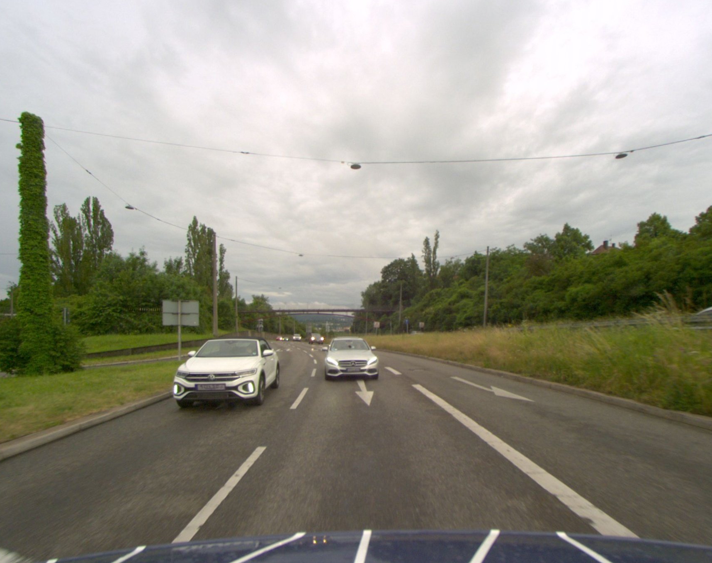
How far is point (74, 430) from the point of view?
20.5 feet

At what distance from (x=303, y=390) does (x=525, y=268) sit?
192 feet

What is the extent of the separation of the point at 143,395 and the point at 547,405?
1012cm

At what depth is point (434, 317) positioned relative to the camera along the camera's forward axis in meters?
65.3

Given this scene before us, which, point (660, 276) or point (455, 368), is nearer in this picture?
point (455, 368)

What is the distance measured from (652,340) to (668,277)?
2286 centimetres

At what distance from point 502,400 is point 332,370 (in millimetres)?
5369

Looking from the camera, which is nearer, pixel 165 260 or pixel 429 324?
pixel 165 260

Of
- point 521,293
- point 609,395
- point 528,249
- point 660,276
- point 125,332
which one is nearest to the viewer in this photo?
point 609,395

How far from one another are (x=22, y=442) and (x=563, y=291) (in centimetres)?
4491

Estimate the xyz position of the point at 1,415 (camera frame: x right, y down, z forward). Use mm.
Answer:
(-7267, 2795, 7682)

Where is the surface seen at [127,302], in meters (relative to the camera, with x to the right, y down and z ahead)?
(-23.02, 2.35, 39.27)

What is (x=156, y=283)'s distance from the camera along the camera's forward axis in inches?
1660

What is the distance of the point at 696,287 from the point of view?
24561 millimetres

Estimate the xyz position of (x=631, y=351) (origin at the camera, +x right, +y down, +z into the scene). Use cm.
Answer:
(722, 184, 944)

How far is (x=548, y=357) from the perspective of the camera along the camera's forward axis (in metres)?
11.3

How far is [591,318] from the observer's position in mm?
33473

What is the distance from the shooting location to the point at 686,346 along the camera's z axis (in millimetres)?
7794

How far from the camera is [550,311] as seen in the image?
38.7m

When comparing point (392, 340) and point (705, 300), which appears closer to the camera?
point (705, 300)

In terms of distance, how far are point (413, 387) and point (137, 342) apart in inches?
1178

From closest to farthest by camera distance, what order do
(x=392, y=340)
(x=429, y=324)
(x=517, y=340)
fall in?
1. (x=517, y=340)
2. (x=392, y=340)
3. (x=429, y=324)

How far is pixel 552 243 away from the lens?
66819 millimetres
